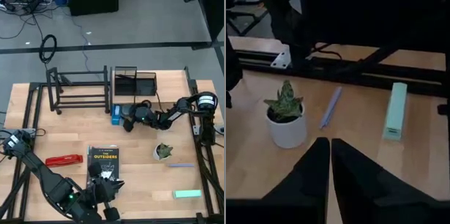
Camera distance of the mint-green bar at column 393, row 110? Round it.
=> 48cm.
In terms of distance from the camera, by what margin does pixel column 243, row 15 exceed pixel column 230, row 118? Round it.
=> 210cm.
Is the potted succulent at column 286, row 117 nearer to the camera than the pen at column 331, row 105, or the other way round?
=> The potted succulent.
Could you tell me how far apart pixel column 432, row 54 and the pen at column 331, row 105 really are? Round it.
=> 34cm.
how far is the mint-green bar at column 393, row 110 from pixel column 438, row 132 in real life
Round it.
=> 10cm.
Give the range difference of pixel column 432, row 54 relative to pixel column 438, row 132. Round it.
=> 19cm.
